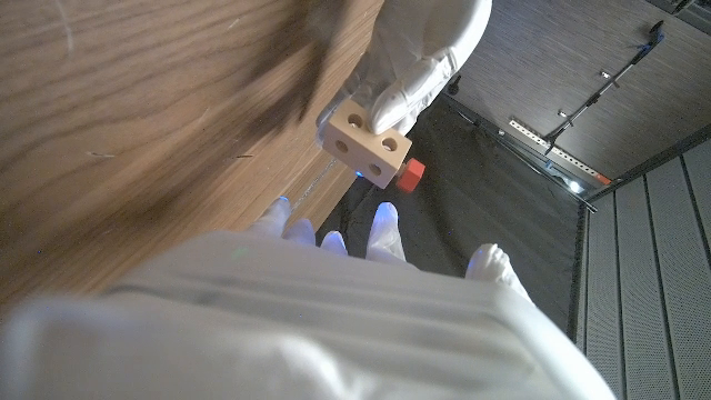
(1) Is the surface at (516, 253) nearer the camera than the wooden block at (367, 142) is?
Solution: No
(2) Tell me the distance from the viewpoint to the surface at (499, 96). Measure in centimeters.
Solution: Close to 197.6 cm.
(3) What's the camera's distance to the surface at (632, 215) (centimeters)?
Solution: Close to 165.1 cm.
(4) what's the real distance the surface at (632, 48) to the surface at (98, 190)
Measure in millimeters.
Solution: Around 2296 mm.
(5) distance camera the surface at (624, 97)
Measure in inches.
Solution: It's about 61.6 in away.
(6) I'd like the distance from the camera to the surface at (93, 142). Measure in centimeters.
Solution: The surface at (93, 142) sits about 12.7 cm away.
